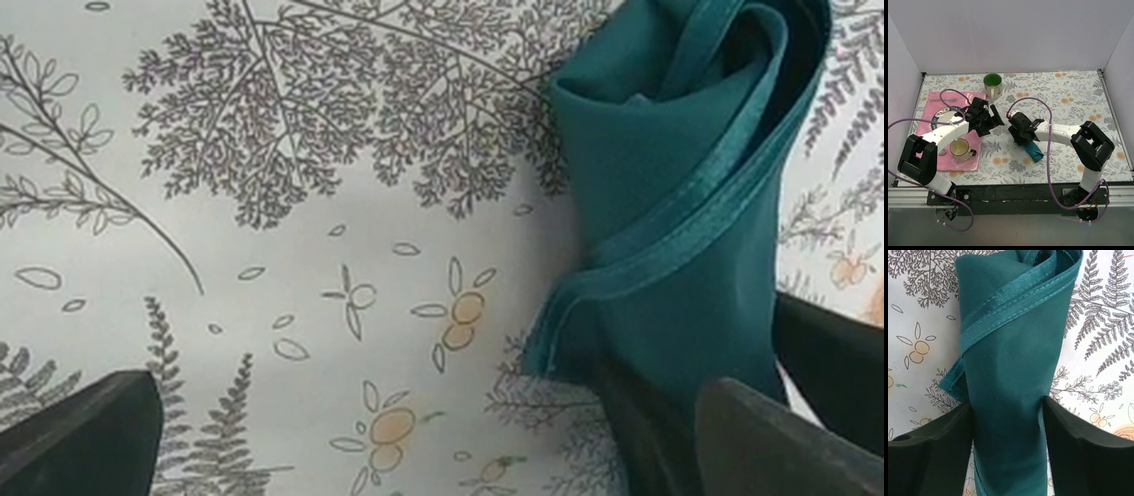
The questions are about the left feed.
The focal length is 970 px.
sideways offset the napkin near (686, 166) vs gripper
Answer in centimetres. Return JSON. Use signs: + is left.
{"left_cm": -5.8}
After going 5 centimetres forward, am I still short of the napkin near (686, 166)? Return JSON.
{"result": true}
